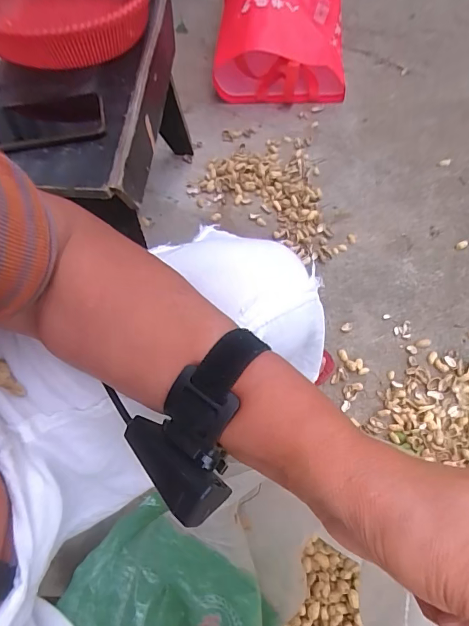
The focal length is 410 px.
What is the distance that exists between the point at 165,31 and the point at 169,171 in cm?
29.0

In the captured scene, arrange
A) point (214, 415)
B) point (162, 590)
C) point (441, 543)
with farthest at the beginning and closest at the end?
1. point (162, 590)
2. point (214, 415)
3. point (441, 543)

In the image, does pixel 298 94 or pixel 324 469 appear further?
pixel 298 94

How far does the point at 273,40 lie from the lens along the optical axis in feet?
3.34

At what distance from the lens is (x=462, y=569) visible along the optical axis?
0.436 ft

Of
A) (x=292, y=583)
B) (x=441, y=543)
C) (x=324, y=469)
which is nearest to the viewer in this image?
(x=441, y=543)

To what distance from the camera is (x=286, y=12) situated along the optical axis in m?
1.10

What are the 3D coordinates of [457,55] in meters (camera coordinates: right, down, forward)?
(0.591, -0.653, 1.170)

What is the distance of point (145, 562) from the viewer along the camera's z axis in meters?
0.41

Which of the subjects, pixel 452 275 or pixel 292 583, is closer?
pixel 292 583

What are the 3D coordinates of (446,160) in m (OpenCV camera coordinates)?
(0.488, -0.332, 0.977)

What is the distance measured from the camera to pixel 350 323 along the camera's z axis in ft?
2.59

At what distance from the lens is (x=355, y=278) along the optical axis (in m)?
0.84

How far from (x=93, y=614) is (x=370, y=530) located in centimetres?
37.3

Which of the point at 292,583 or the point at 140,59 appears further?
the point at 140,59

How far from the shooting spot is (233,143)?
3.584 ft

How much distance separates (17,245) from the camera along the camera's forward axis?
0.702 ft

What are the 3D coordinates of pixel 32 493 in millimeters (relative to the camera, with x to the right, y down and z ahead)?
(-152, 140, 297)

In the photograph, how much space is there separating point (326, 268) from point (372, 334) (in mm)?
172

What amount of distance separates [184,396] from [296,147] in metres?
0.94

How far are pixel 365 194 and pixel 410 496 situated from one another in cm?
88.0

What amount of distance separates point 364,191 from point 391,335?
354 millimetres

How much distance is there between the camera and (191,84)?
1.23 m
